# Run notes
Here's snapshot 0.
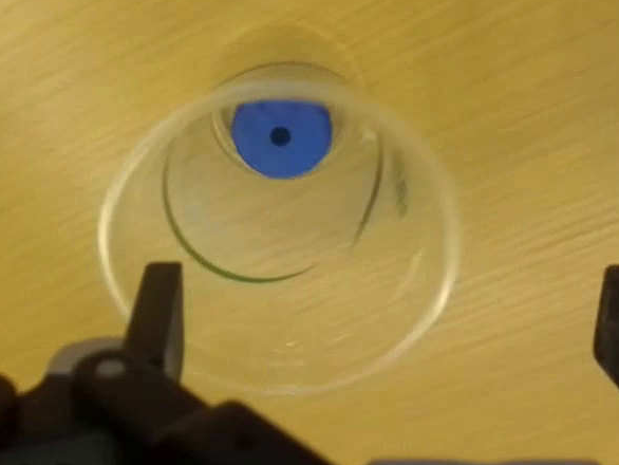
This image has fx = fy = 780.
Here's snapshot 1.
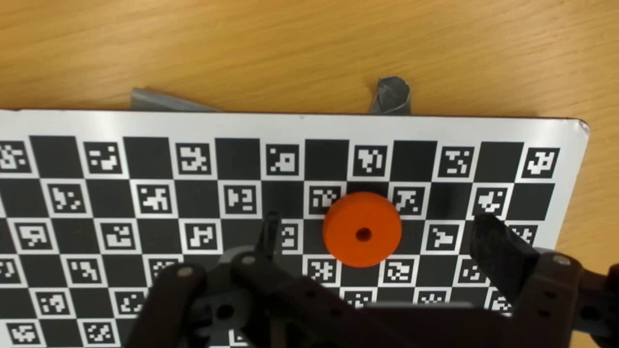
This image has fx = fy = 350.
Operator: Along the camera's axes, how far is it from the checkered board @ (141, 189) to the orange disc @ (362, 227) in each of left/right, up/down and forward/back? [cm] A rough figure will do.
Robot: 10cm right, 2cm down, 0cm back.
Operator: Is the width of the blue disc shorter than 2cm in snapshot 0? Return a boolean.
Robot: False
